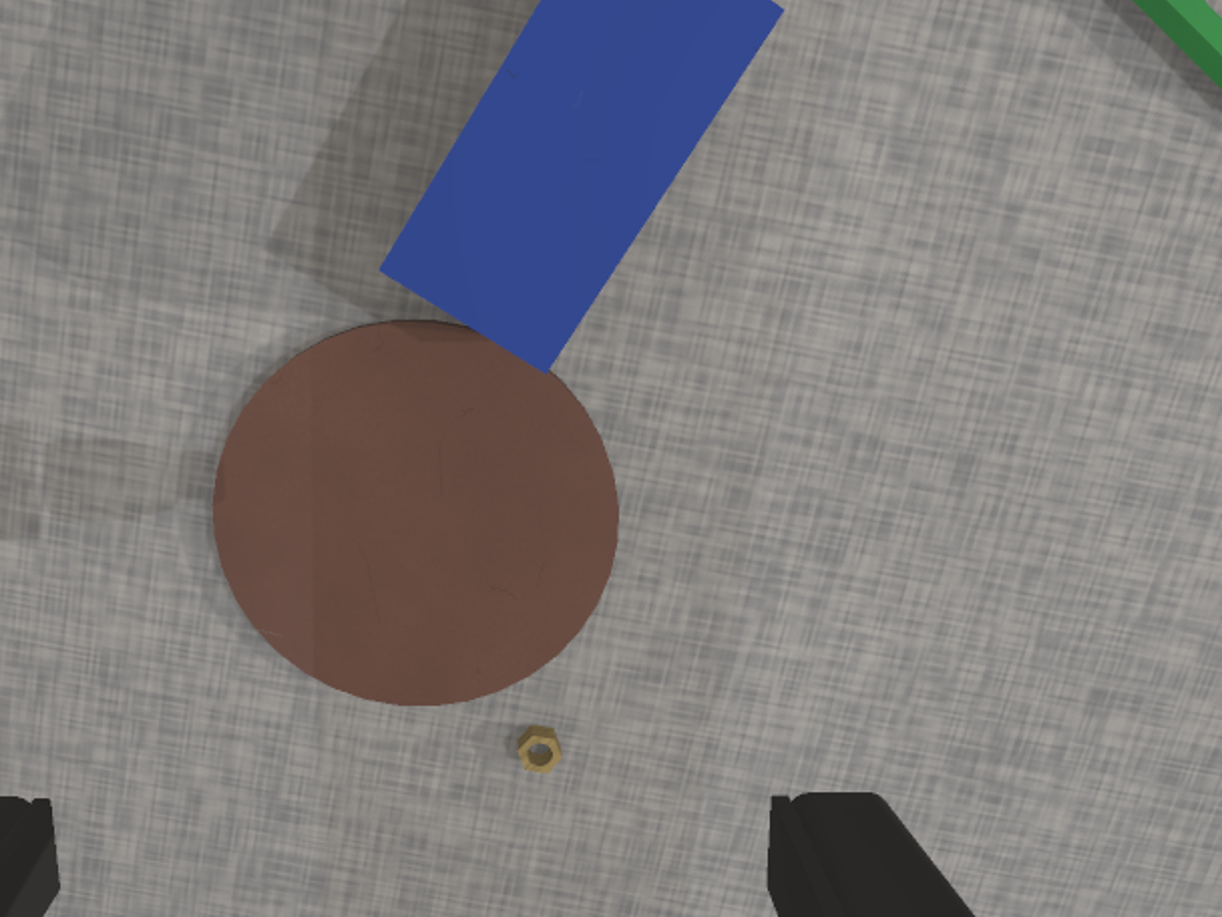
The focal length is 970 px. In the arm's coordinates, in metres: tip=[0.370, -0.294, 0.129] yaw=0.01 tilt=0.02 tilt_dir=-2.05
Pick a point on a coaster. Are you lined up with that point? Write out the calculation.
Coaster: pixel (415, 513)
Going straight down, the gripper lands at: (468, 454)
Gap right in the picture ≈ -0.013 m
Gap up in the picture ≈ -0.014 m
Picture right, in the arm's axes = (cos(yaw), sin(yaw)) = (cos(0.01), sin(0.01)) = (1.000, 0.010)
Picture up, in the arm's axes = (-sin(yaw), cos(yaw)) = (-0.010, 1.000)
Move = gap right × picture right + gap up × picture up = -0.013 × (1.000, 0.010) + (-0.014) × (-0.010, 1.000) = (-0.013, -0.014) m
New position = tip + move = (0.370, -0.294) + (-0.013, -0.014) = (0.357, -0.308) m
Length of the move = √((-0.013)² + (-0.014)²) = 0.019 m
Lined up (within 0.02 m)? 0.019 < 0.02, so yes
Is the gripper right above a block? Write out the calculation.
Block: pixel (579, 133)
Going straight down, the gripper lands at: (468, 454)
Gap right in the picture ≈ 0.022 m
Gap up in the picture ≈ 0.071 m
Picture right, in the arm's axes = (cos(yaw), sin(yaw)) = (cos(0.01), sin(0.01)) = (1.000, 0.010)
Picture up, in the arm's axes = (-sin(yaw), cos(yaw)) = (-0.010, 1.000)
Move = gap right × picture right + gap up × picture up = 0.022 × (1.000, 0.010) + 0.071 × (-0.010, 1.000) = (0.021, 0.071) m
New position = tip + move = (0.370, -0.294) + (0.021, 0.071) = (0.391, -0.223) m
Length of the move = √(0.021² + 0.071²) = 0.074 m
Lined up (within 0.02 m)? 0.074 ≥ 0.02, so no
